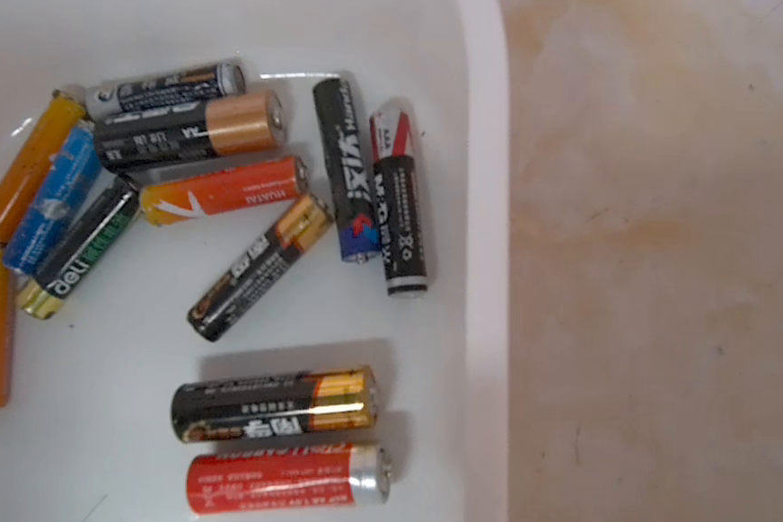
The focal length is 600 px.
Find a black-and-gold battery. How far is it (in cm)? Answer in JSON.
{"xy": [279, 405], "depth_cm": 14.6}
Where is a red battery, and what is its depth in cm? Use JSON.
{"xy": [328, 473], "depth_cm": 14.1}
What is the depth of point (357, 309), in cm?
15.3
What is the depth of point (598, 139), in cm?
14.9
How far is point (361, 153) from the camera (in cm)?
15.3
